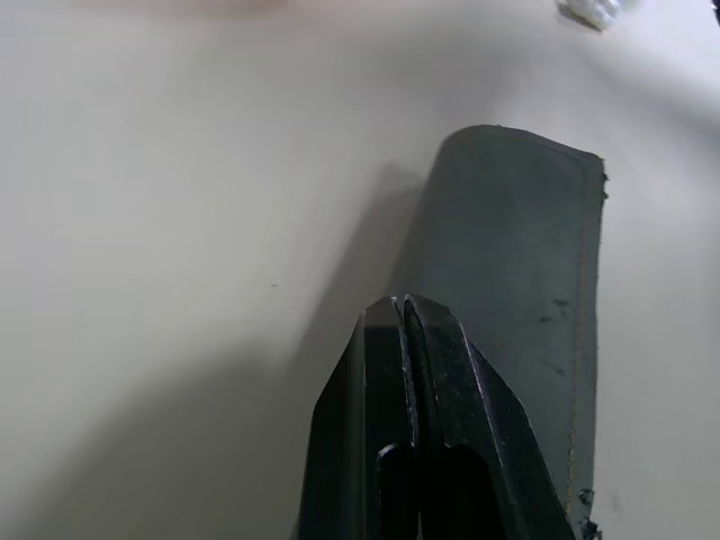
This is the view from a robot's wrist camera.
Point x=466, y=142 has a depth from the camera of 147 millimeters.
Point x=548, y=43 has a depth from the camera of 259 millimeters.
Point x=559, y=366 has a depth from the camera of 106 millimeters.
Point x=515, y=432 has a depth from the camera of 61 millimeters.
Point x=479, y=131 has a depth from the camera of 149 millimeters.
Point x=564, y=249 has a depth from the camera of 128 millimeters.
